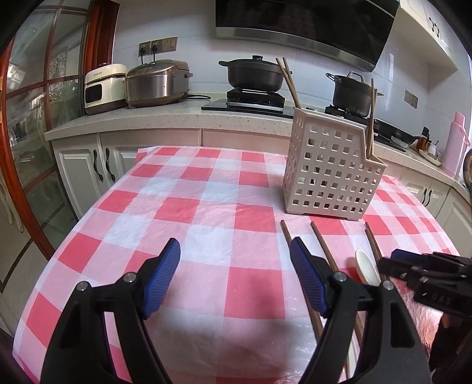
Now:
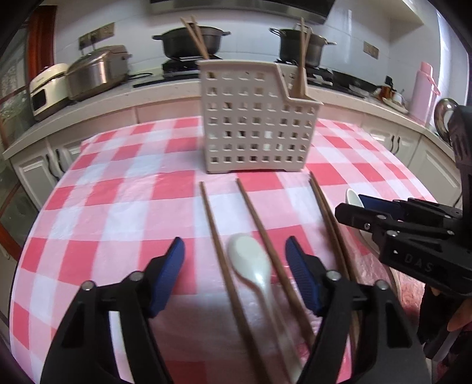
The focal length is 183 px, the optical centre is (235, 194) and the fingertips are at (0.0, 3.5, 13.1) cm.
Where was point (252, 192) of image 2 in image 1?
[324, 235]
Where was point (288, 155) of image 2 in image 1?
[353, 207]
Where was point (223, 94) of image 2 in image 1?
[319, 146]
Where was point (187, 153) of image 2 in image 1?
[260, 189]
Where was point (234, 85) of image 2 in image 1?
[329, 141]
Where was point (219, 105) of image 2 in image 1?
[314, 155]
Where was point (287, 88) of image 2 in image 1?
[365, 149]
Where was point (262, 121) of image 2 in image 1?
[342, 175]
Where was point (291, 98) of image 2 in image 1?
[367, 159]
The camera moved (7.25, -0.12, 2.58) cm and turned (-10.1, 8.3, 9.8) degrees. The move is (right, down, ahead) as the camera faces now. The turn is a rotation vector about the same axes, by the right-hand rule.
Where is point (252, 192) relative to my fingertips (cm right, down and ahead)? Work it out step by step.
In image 1: (324, 235)
Lens distortion: too large to triangulate
Depth ≈ 22.2 cm
Right of the camera = (x - centre x) * depth / focal length = (252 - 235) * 22.2 / 183 = 2.1 cm
Down from the camera = (y - centre y) * depth / focal length = (192 - 194) * 22.2 / 183 = -0.2 cm
Offset = (right, down, depth) - fingertips = (2.1, -0.2, 22.2) - (0.0, 3.5, 13.1) = (2.1, -3.7, 9.1) cm
Between the fingers? no
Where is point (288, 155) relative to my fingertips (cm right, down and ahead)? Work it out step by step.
In image 1: (353, 207)
Lens distortion: too large to triangulate
Depth ≈ 23.7 cm
Right of the camera ≈ 7.3 cm
Down from the camera ≈ -5.2 cm
Offset = (right, down, depth) - fingertips = (7.3, -5.2, 23.7) - (0.0, 3.5, 13.1) = (7.3, -8.7, 10.6) cm
Between the fingers? no
